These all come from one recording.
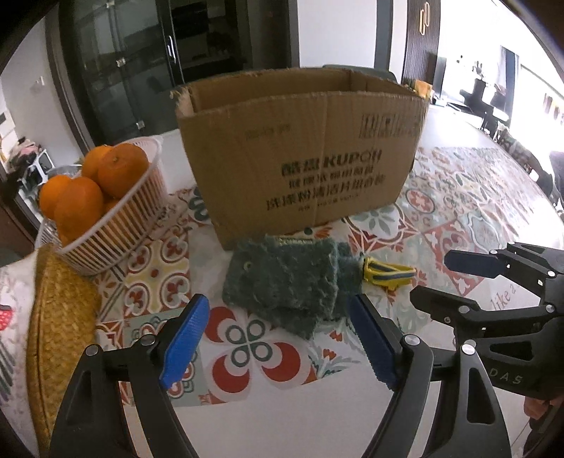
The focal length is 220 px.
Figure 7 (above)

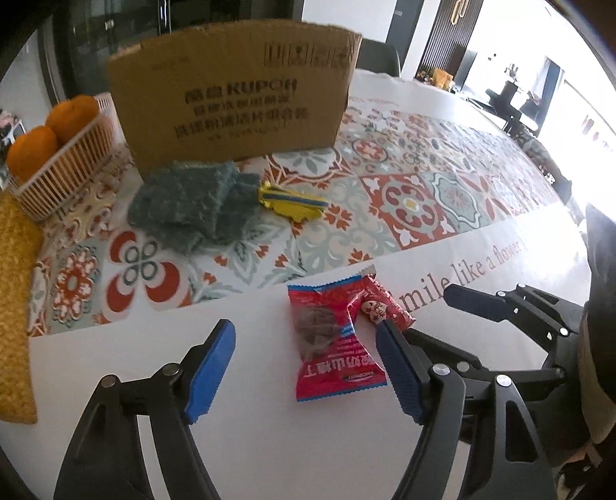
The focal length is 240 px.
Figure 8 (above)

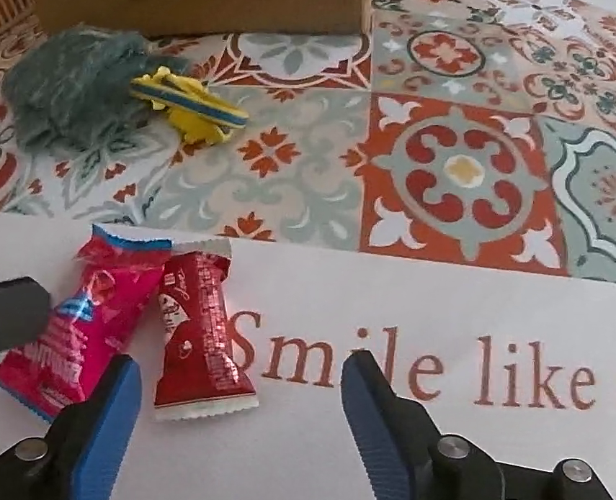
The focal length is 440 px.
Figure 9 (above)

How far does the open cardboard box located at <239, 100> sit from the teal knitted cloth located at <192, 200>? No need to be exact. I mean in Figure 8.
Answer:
Roughly 102 millimetres.
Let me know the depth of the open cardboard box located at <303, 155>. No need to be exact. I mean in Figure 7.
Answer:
About 162 millimetres.
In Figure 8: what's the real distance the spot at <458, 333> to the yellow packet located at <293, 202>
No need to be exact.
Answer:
~186 millimetres
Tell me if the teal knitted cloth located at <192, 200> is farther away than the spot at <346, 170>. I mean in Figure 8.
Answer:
No
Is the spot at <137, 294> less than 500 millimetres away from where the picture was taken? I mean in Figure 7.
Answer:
Yes
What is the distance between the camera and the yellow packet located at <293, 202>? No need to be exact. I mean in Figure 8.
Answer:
185 millimetres.
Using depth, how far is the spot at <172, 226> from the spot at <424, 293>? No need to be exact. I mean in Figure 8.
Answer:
roughly 222 millimetres
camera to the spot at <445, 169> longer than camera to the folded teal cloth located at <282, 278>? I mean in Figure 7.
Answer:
Yes
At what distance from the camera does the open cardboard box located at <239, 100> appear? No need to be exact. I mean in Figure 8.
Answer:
Roughly 173 millimetres.
